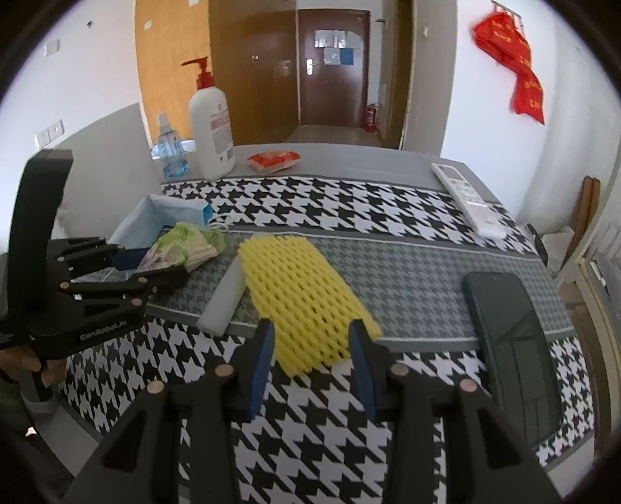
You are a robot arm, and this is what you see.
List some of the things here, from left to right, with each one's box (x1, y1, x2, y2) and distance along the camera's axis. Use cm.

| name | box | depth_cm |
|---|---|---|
| green plastic wrapper | [136, 222, 226, 272] | 18.9 |
| white pump bottle | [182, 57, 236, 181] | 26.3 |
| yellow cloth | [239, 236, 381, 376] | 15.4 |
| red plastic packet | [247, 150, 300, 174] | 32.2 |
| brown door | [299, 9, 370, 128] | 289.4 |
| red fire extinguisher | [366, 104, 378, 133] | 283.9 |
| white remote control | [431, 163, 507, 239] | 22.2 |

